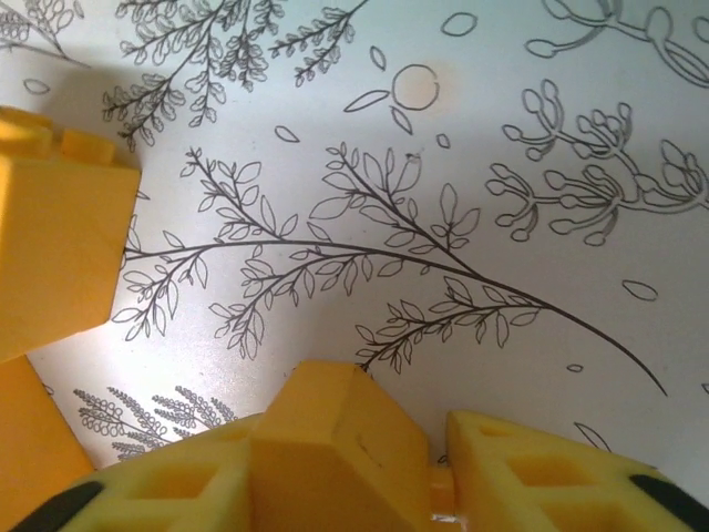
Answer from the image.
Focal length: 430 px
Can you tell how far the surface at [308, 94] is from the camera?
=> 8.8cm
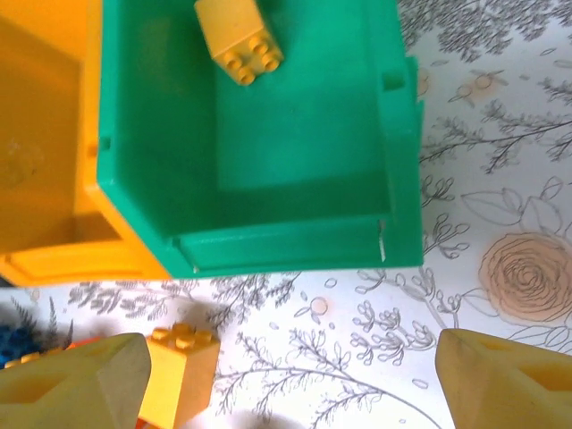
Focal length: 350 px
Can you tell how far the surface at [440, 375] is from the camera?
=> 9.3cm
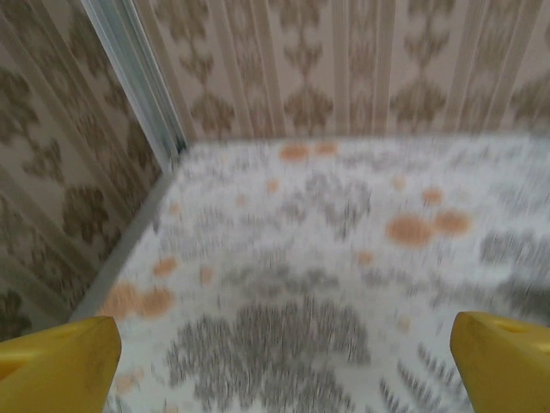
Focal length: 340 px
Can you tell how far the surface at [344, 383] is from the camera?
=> 22.9cm
